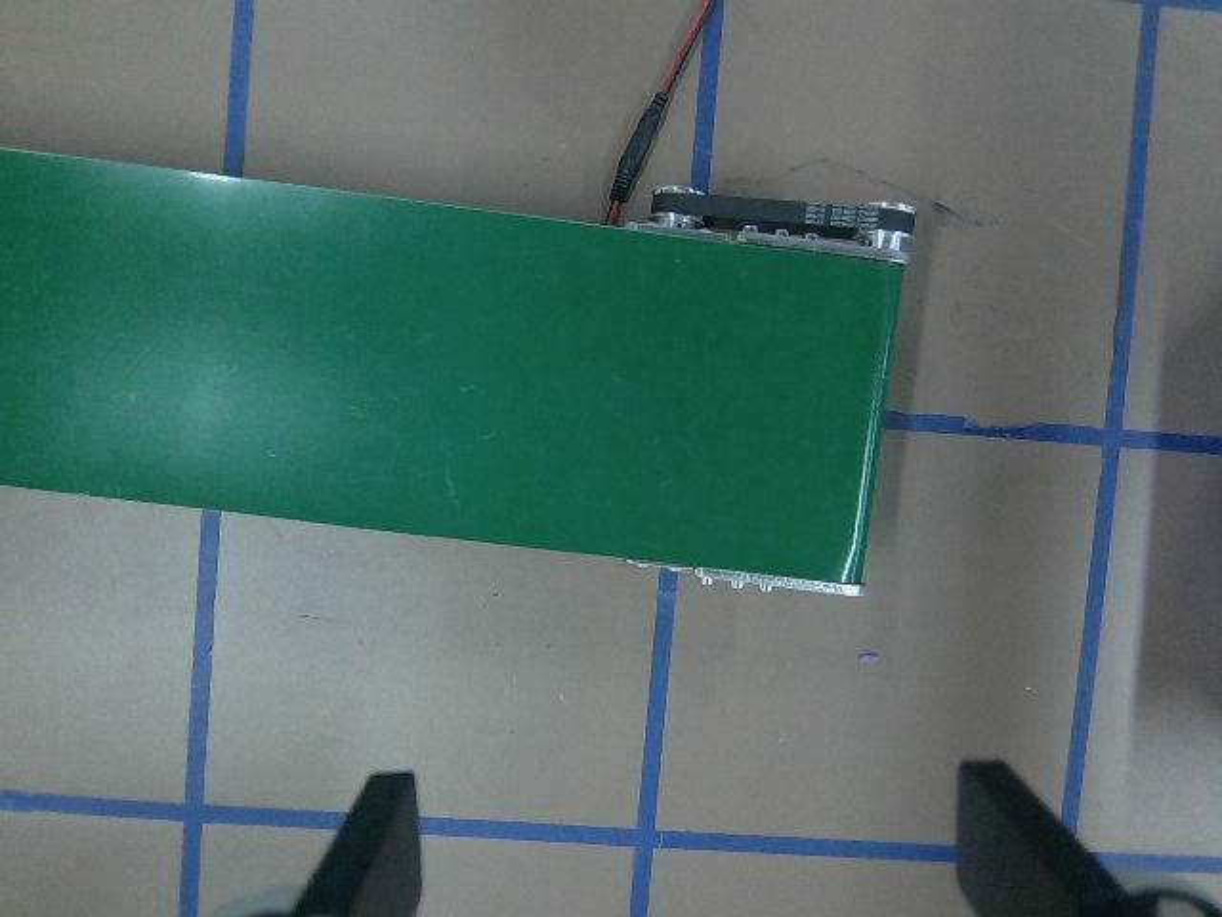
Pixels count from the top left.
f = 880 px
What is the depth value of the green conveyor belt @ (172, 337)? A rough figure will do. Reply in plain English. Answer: Depth: 16 inches.
